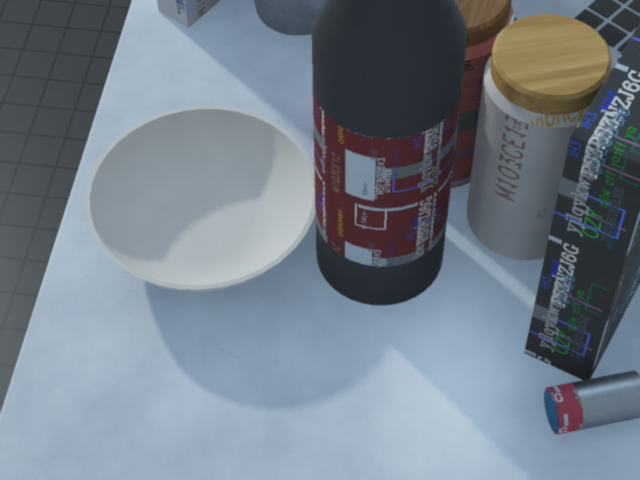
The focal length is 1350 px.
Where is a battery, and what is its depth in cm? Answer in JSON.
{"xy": [593, 402], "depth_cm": 72.1}
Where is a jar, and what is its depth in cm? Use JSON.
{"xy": [530, 128], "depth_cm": 70.6}
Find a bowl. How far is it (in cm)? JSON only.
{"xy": [201, 198], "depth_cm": 83.1}
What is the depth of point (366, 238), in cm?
73.7
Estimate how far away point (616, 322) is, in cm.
75.8
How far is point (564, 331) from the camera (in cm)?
73.1
